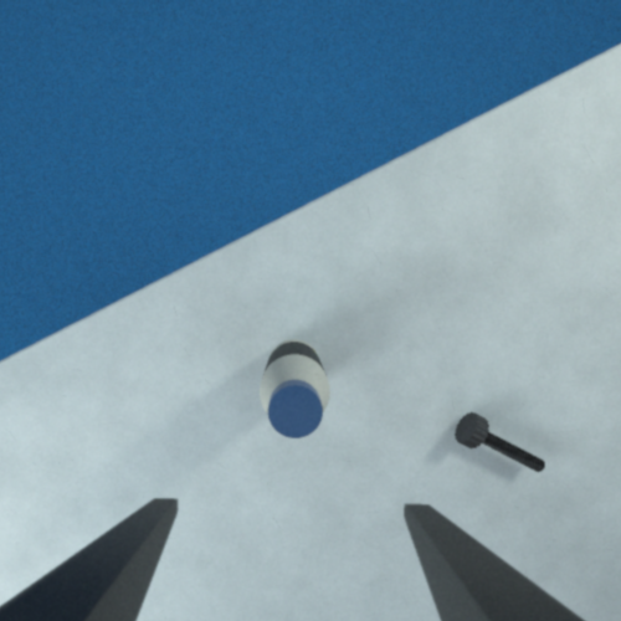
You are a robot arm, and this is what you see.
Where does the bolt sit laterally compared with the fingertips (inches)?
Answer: Right 5.9 inches
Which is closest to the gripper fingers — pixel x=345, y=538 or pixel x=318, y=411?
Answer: Pixel x=318, y=411
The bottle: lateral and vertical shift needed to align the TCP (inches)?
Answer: Right 0.1 inches, then up 0.2 inches
